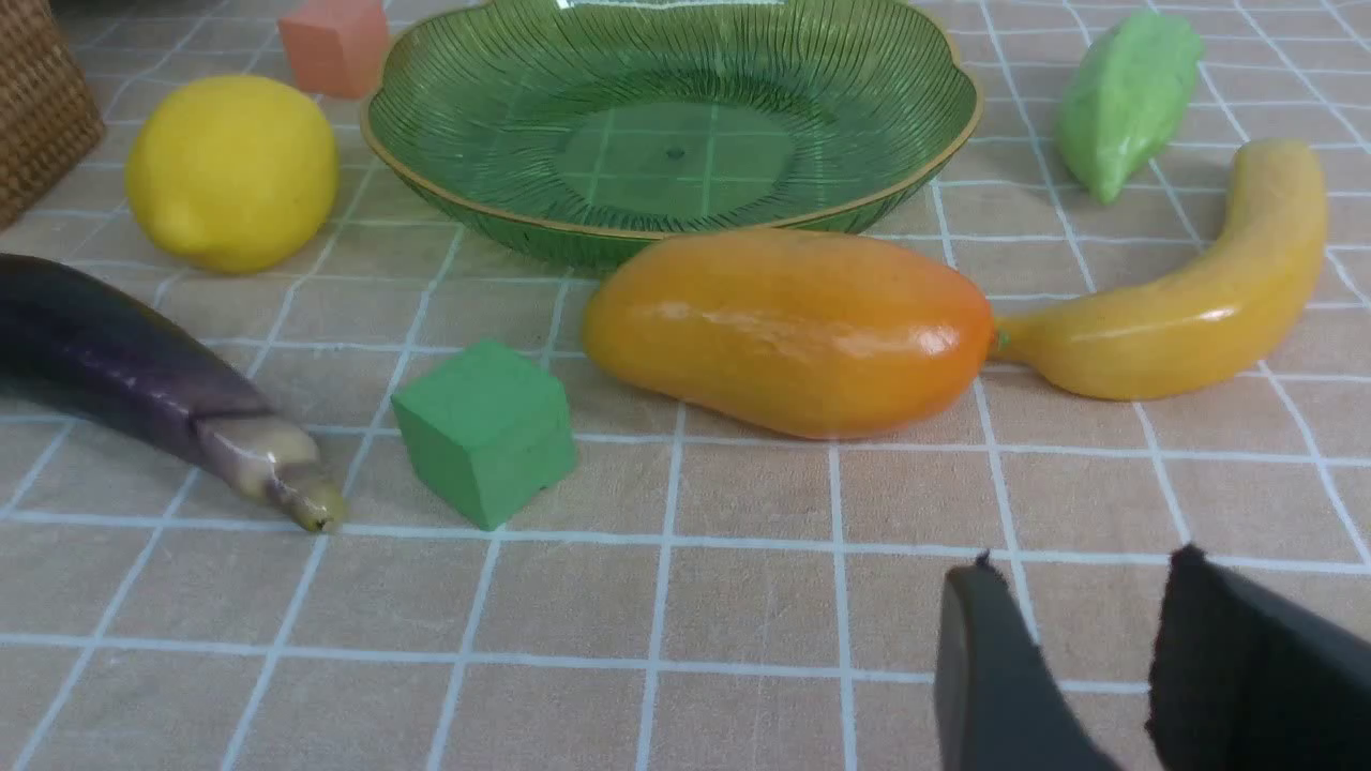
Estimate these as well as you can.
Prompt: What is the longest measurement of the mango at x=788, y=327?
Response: about 11.8 cm

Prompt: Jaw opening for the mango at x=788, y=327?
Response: about 6.0 cm

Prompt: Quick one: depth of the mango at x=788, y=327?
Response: about 26.9 cm

